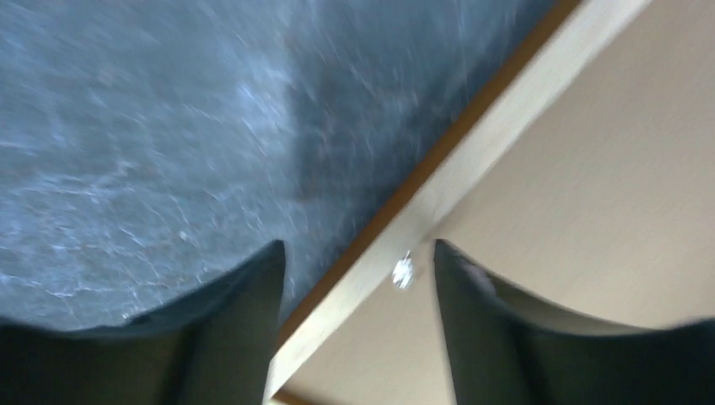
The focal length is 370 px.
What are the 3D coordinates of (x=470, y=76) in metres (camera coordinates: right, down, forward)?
(0.040, -0.047, 0.134)

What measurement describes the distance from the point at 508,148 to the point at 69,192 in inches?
7.33

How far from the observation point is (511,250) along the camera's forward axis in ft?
0.53

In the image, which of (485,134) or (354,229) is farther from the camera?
(354,229)

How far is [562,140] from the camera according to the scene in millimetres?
139

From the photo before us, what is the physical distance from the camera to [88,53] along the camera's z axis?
0.428 feet

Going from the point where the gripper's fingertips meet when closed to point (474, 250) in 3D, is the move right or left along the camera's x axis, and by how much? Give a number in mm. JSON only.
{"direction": "right", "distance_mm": 51}

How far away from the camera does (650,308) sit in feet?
0.57

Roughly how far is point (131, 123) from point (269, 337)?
0.328ft

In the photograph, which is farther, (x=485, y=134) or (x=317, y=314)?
(x=317, y=314)

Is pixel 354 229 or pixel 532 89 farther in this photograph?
pixel 354 229

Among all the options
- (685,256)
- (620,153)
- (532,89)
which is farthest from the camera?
(685,256)

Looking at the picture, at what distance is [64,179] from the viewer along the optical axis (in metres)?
0.15

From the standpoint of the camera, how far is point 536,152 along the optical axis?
0.14m

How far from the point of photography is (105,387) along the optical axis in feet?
0.16

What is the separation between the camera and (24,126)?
14.4 centimetres

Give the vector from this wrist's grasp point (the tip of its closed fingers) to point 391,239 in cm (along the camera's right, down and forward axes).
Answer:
(1.3, -0.5, -0.5)

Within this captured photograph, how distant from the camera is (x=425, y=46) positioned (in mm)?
129

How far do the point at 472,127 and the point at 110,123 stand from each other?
0.458ft

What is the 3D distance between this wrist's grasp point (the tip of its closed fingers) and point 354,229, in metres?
0.02

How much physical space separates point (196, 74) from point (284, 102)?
0.109ft

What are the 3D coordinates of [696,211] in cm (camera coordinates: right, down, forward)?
(13.9, 0.3, 15.1)

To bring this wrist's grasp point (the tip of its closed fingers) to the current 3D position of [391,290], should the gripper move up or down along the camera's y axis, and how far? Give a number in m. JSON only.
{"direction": "down", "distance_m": 0.023}

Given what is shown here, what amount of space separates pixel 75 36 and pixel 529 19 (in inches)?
6.28

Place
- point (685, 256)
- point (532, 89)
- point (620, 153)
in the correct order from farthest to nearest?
point (685, 256), point (620, 153), point (532, 89)

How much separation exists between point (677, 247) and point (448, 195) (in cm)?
10.8

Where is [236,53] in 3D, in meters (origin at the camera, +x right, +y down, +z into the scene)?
(-0.046, -0.054, 0.130)
